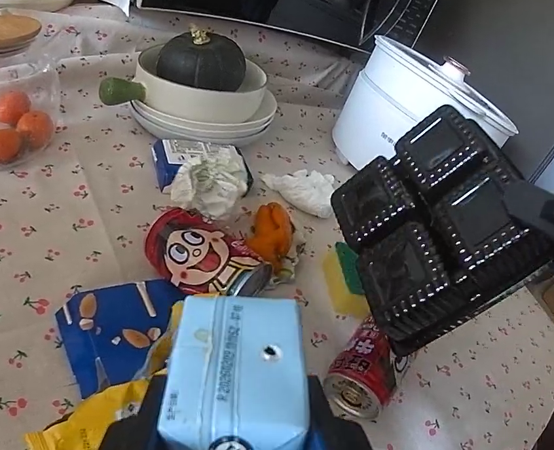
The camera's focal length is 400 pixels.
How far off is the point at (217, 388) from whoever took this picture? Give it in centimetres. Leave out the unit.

9.4

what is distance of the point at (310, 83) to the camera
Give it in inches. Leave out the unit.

25.4

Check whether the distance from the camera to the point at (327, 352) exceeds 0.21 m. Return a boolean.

true

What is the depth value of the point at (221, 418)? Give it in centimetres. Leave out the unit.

8.7

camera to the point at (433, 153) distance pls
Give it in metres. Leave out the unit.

0.216

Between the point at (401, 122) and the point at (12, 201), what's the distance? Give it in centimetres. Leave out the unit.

42.8

